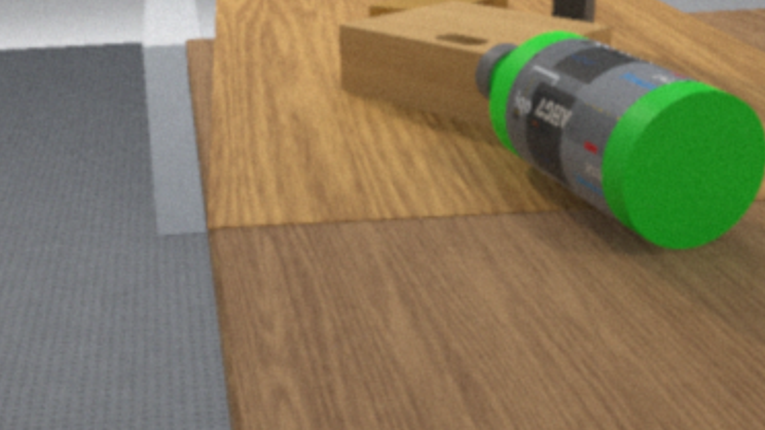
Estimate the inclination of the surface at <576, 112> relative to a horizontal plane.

Approx. 62°

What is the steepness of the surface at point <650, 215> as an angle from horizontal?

Approx. 90°

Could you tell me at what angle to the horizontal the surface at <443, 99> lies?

Approx. 90°

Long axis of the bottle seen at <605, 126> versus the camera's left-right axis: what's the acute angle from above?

Approx. 70°

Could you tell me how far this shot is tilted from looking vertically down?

Approx. 69°

